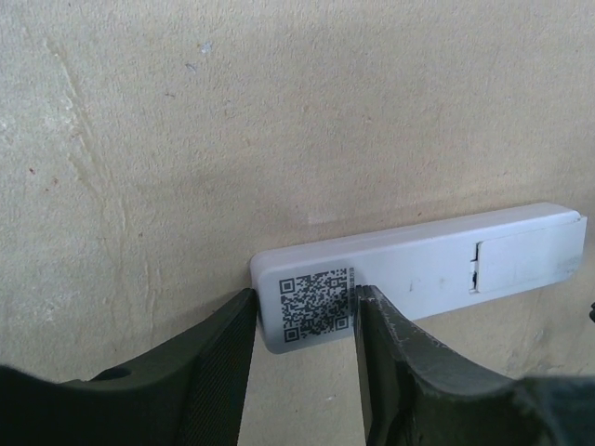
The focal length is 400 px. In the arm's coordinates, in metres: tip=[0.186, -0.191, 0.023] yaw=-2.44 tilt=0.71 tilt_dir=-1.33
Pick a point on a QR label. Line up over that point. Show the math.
QR label: pixel (316, 293)
Going straight down, the gripper lands at: (311, 292)
Error right in the picture ≈ 0.001 m
Error up in the picture ≈ 0.002 m
Picture right, in the arm's axes = (cos(yaw), sin(yaw)) = (cos(-2.44), sin(-2.44)) = (-0.764, -0.645)
Picture up, in the arm's axes = (-sin(yaw), cos(yaw)) = (0.645, -0.764)
Move = error right × picture right + error up × picture up = 0.001 × (-0.764, -0.645) + 0.002 × (0.645, -0.764) = (0.001, -0.002) m
Target = tip + move = (0.186, -0.191) + (0.001, -0.002) = (0.187, -0.193) m
Length of the move = √(0.001² + (-0.002)²) = 0.002 m
Lined up to begin with (within 0.02 m)? 0.002 < 0.02, so yes
